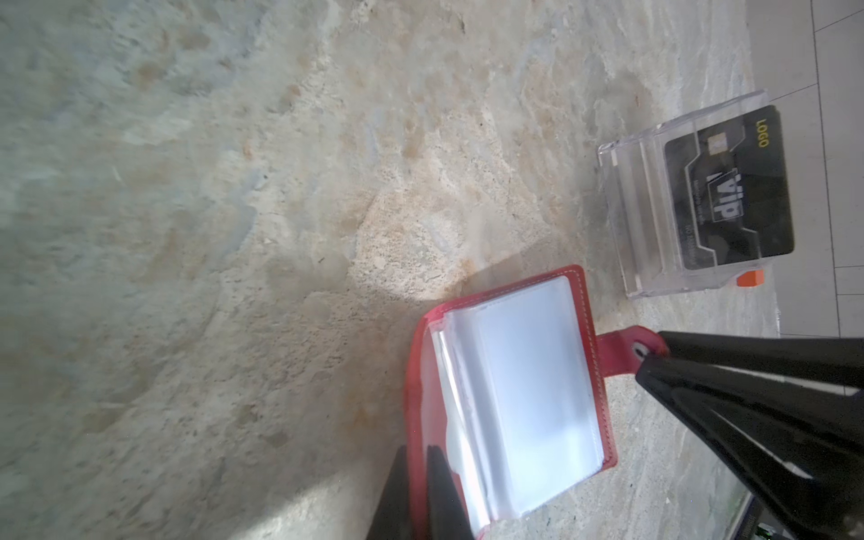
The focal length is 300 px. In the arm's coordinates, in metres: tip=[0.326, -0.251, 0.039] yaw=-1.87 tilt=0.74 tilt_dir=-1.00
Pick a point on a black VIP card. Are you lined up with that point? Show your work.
Black VIP card: at (724, 164)
Where the gripper would land if lowered vertically: (379, 429)
Error right in the picture ≈ 0.215 m
Error up in the picture ≈ 0.129 m
Picture right, in the arm's axes = (cos(yaw), sin(yaw)) = (cos(-1.87), sin(-1.87)) = (-0.295, -0.956)
Picture up, in the arm's axes = (-sin(yaw), cos(yaw)) = (0.956, -0.295)
Move = error right × picture right + error up × picture up = 0.215 × (-0.295, -0.956) + 0.129 × (0.956, -0.295) = (0.060, -0.244) m
New position = tip + move = (0.326, -0.251) + (0.060, -0.244) = (0.386, -0.495) m
Length of the move = √(0.060² + (-0.244)²) = 0.251 m
Lined up (within 0.02 m)? 0.251 ≥ 0.02, so no
